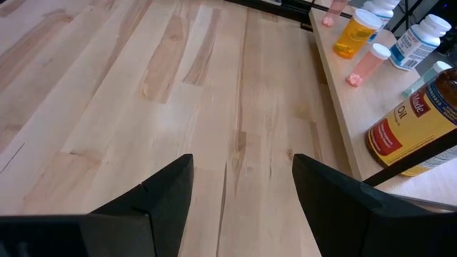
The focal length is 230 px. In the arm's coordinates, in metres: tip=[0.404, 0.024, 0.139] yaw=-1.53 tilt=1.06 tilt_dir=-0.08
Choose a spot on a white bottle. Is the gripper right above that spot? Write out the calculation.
White bottle: pixel (418, 42)
Where the gripper would land: (205, 242)
Error right in the picture ≈ 0.317 m
Error up in the picture ≈ 0.293 m
Picture right, in the arm's axes = (cos(yaw), sin(yaw)) = (cos(-1.53), sin(-1.53)) = (0.041, -0.999)
Picture up, in the arm's axes = (-sin(yaw), cos(yaw)) = (0.999, 0.041)
Move = error right * picture right + error up * picture up = 0.317 * (0.041, -0.999) + 0.293 * (0.999, 0.041) = (0.306, -0.305) m
New position = tip + move = (0.404, 0.024) + (0.306, -0.305) = (0.710, -0.281) m
Distance to move = sqrt(0.306^2 + (-0.305)^2) = 0.432 m
Lined up (within 0.02 m)? 0.432 >= 0.02, so no
